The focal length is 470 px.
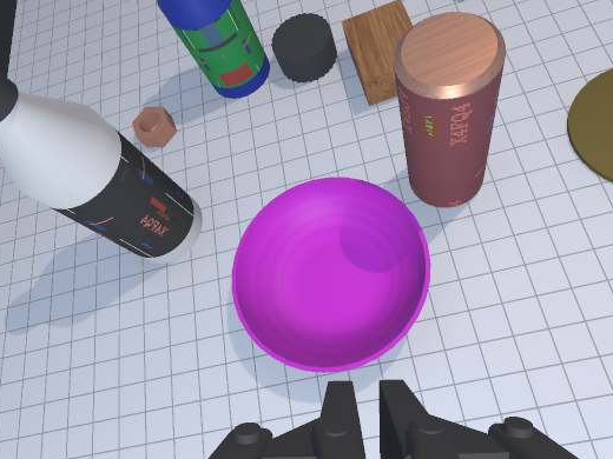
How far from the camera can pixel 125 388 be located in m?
0.35

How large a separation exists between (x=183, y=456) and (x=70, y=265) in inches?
7.60

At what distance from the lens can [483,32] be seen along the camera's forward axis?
224mm

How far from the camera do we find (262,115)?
41.2cm

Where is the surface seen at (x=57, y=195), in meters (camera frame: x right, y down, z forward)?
(-0.143, -0.019, 0.270)

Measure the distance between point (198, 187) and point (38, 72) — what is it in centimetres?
26.7

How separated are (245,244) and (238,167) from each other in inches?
3.68

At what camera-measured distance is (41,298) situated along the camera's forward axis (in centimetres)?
40.1

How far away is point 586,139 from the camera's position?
0.32 metres

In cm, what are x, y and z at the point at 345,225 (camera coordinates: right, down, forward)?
(2.9, -0.3, 34.4)

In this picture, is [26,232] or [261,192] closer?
[261,192]

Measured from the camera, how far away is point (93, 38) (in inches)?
20.16

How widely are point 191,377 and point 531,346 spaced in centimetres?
23.2

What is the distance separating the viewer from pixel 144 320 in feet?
1.20

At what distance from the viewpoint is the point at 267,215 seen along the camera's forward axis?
336mm
